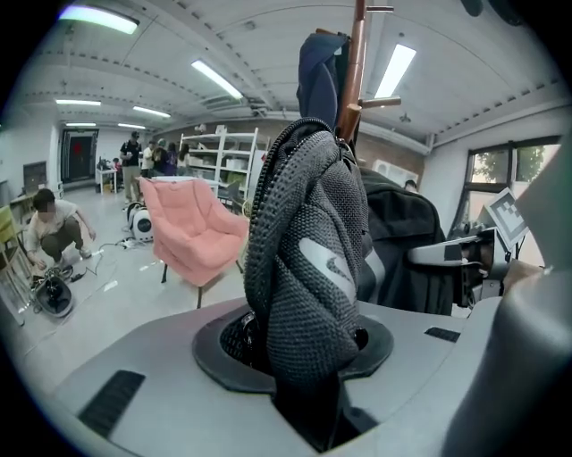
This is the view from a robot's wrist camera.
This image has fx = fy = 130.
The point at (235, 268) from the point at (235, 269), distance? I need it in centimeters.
About 1.5 cm.
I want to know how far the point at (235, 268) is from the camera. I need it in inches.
It's 54.6 in away.
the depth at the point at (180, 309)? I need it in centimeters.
Depth: 77.1 cm.
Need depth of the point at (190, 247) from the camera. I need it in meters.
Looks like 0.698 m.
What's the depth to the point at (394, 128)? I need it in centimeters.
About 207.8 cm from the camera.
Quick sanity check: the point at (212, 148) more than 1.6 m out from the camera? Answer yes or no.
yes
